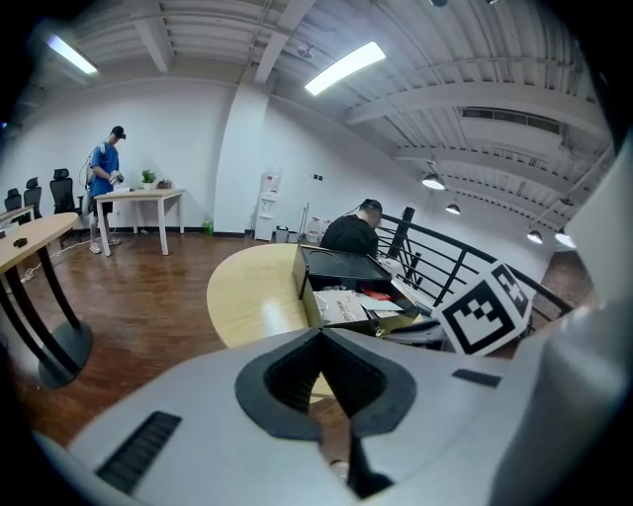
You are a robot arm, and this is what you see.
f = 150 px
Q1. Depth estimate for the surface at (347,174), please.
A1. Somewhere near 316.8 centimetres.

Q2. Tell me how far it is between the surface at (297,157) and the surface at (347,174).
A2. Approximately 124.4 centimetres.

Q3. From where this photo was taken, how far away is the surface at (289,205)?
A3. About 285.8 centimetres from the camera.

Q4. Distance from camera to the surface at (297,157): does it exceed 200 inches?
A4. No

